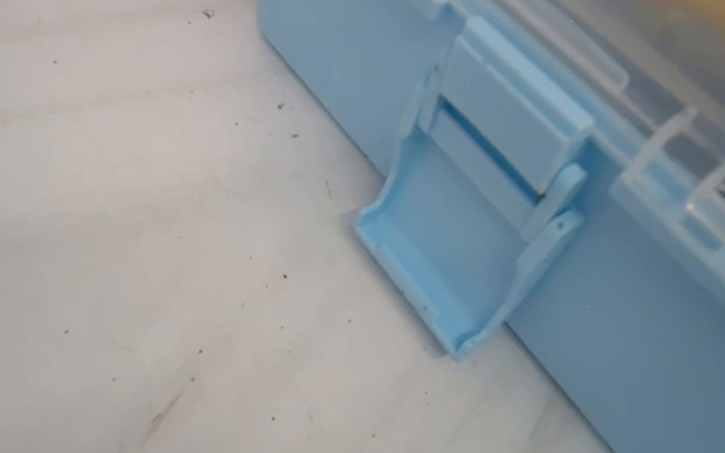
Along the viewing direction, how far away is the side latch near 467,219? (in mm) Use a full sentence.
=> The side latch near 467,219 appears at a camera distance of 141mm.
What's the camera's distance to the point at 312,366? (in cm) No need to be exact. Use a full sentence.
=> The range from the camera to the point at 312,366 is 15cm.
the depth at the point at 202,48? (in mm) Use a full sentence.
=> From the lens, the point at 202,48 is about 210mm away.
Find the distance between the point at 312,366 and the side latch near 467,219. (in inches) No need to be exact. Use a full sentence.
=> Taking depth into account, the point at 312,366 and the side latch near 467,219 are 2in apart.
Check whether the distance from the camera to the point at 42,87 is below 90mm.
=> no
